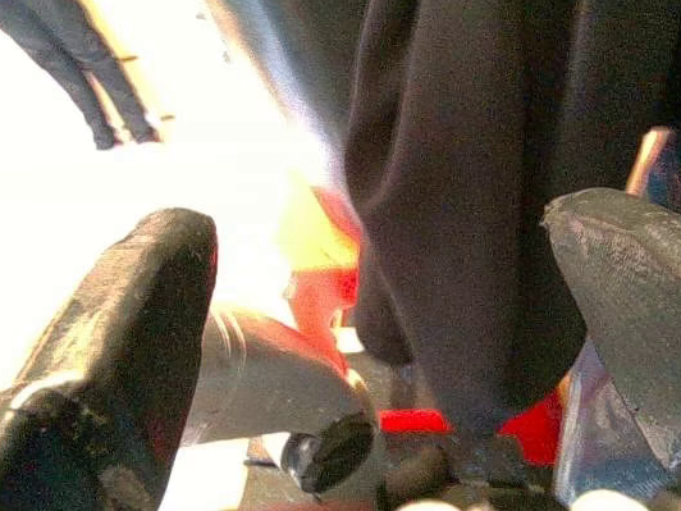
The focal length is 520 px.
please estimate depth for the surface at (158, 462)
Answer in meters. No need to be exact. 0.07 meters
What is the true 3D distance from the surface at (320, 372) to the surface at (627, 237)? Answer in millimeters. 354 millimeters
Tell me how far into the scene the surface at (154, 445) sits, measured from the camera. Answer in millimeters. 69 millimeters
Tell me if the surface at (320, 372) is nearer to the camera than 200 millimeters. No
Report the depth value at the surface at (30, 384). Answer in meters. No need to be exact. 0.06 meters
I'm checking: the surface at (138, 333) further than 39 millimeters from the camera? Yes
